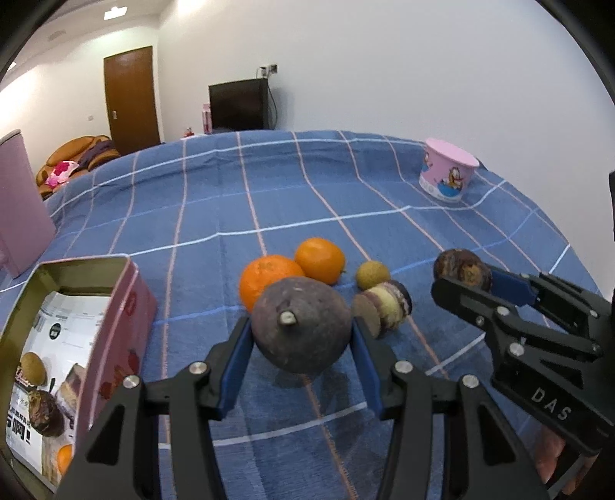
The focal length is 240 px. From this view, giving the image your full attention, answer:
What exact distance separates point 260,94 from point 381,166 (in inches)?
51.80

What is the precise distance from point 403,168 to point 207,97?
7.935 feet

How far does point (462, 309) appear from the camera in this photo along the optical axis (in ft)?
0.320

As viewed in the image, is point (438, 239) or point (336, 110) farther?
point (336, 110)

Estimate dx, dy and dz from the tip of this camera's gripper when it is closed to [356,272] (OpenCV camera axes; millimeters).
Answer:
(43, -27, 49)

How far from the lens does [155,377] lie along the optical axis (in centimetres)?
11.7

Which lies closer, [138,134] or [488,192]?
[488,192]

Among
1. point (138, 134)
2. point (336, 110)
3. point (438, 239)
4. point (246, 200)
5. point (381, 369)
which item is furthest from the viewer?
point (138, 134)

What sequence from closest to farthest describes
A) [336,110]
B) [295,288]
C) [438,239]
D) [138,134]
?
1. [295,288]
2. [438,239]
3. [336,110]
4. [138,134]

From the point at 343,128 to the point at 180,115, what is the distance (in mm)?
2620

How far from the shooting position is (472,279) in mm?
113

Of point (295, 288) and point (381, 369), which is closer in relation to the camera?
point (381, 369)

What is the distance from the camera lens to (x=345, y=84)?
37.79 inches

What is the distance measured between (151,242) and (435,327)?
0.281 metres

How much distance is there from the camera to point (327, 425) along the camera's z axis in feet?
0.350

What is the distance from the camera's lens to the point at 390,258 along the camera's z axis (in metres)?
0.210

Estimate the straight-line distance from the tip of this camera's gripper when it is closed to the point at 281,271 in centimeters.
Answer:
3.6

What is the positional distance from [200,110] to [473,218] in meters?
2.767

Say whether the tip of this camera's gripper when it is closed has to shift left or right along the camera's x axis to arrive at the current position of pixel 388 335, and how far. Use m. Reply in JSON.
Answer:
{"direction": "right", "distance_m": 0.061}

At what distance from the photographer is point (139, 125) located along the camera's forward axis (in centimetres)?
275.9

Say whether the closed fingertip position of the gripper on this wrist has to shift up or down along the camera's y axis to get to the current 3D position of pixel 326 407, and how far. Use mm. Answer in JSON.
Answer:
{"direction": "down", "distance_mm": 47}

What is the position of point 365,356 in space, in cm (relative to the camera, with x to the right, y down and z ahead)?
(2.6, 3.8, 8.7)

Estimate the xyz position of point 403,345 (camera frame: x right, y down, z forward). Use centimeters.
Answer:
(7.1, 5.7, 14.4)

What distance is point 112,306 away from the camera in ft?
0.340

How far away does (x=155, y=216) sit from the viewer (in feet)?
0.830

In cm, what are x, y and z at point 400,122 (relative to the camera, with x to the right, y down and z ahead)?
(46.7, -65.7, 88.3)

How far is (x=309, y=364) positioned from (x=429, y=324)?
4.43 inches
